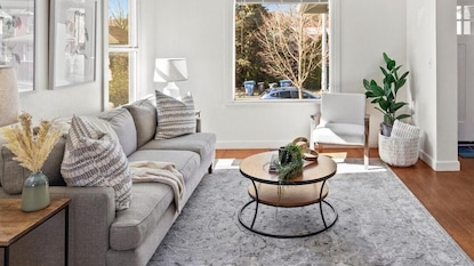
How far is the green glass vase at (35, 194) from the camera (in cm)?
179.9
